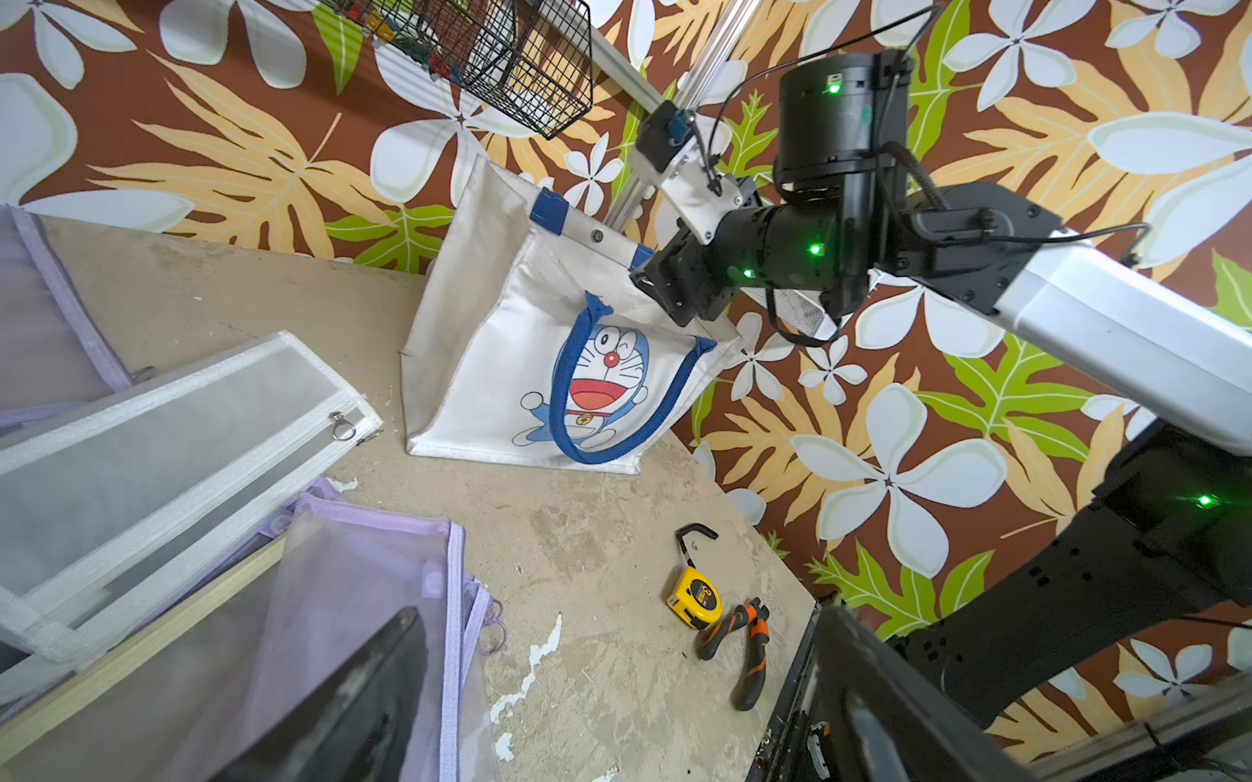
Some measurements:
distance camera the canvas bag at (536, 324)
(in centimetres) About 39.5 centimetres from the camera.
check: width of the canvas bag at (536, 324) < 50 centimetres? Yes.
